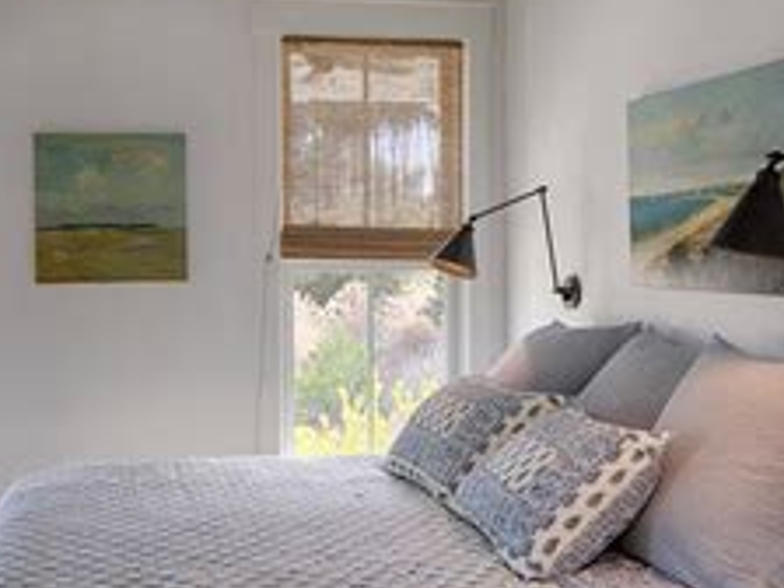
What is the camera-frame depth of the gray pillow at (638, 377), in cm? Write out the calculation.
Edges: (668, 328), (608, 421)
Real span across the line of sight: about 26.6 cm
Span in pixels = sqrt((668 - 608)^2 + (421 - 328)^2) = 111 px
Focal length: about 1270 px
Depth = focal length * real span / span in pixels = 1270 * 26.6 / 111 = 304.3 cm
